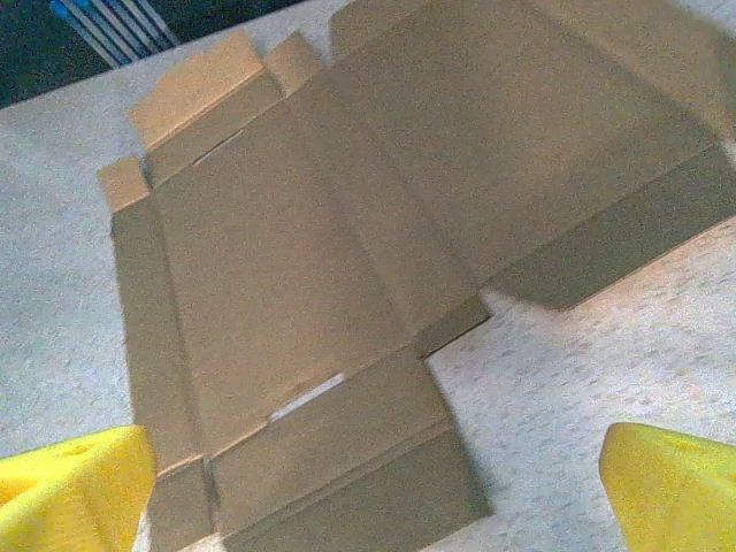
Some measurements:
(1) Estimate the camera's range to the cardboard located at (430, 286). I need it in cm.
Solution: 28.6
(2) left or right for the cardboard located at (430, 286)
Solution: right
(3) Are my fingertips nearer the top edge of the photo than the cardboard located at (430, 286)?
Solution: no
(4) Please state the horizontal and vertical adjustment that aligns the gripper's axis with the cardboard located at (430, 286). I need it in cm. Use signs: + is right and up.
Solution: (3.6, -5.8)
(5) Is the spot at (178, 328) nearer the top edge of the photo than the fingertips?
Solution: yes
